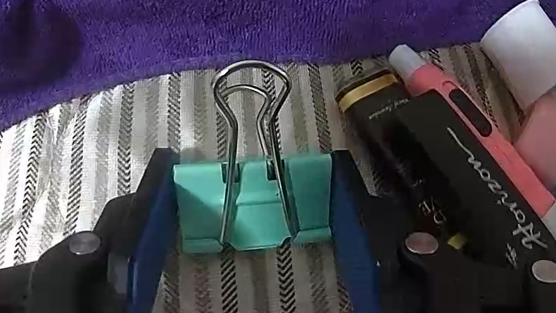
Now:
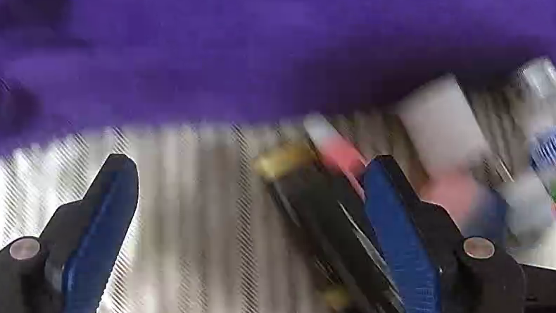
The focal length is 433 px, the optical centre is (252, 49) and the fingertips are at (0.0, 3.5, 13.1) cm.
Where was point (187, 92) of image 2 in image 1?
[252, 26]
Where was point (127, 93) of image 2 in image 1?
[184, 24]
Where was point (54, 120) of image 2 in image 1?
[97, 56]
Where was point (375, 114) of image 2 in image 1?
[457, 51]
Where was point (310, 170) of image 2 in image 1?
[403, 101]
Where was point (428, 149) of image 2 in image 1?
[519, 79]
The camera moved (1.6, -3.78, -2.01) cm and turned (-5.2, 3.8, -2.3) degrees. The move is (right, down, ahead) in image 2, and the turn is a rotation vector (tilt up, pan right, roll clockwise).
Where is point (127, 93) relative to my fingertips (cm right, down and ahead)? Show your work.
In image 1: (184, 24)
Lens distortion: small
Corrected for the turn = (184, 24) rotated by (5.2, -3.8, 2.3) degrees = (155, -20)
Parallax in y = -20 - 93 = -113 px
Pixels from centre = -20 - 49 = -69 px
Depth = (focal length * move down - pixels from centre * move ahead) / parallax = (433 * (-3.78) - (-69) * (-2.01)) / (-113) = (-1636.74 - 138.69) / (-113) = -1775.43 / (-113) = 15.7 cm
Right of the camera = (x - centre x) * depth / focal length = (127 - 252) * 15.7 / 433 = -4.5 cm
Down from the camera = (y - centre y) * depth / focal length = (93 - 49) * 15.7 / 433 = 1.6 cm
Offset = (right, down, depth) - fingertips = (-4.5, 1.6, 15.7) - (0.0, 3.5, 13.1) = (-4.5, -1.9, 2.6) cm
If I closed now, would that point be between the fingertips? no
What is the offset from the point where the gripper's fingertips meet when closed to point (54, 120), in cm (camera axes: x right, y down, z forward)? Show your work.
In image 1: (97, 56)
Lens distortion: noticeable, but triangulation still works here
Corrected for the turn = (97, 56) rotated by (5.2, -3.8, 2.3) degrees = (64, 9)
Parallax in y = 9 - 120 = -111 px
Pixels from centre = 9 - 49 = -40 px
Depth = (focal length * move down - pixels from centre * move ahead) / parallax = (433 * (-3.78) - (-40) * (-2.01)) / (-111) = (-1636.74 - 80.4) / (-111) = -1717.14 / (-111) = 15.5 cm
Right of the camera ≈ -7.7 cm
Down from the camera ≈ 2.8 cm
Offset = (right, down, depth) - fingertips = (-7.7, 2.8, 15.5) - (0.0, 3.5, 13.1) = (-7.7, -0.7, 2.4) cm
If I closed now, would that point be between the fingertips? no
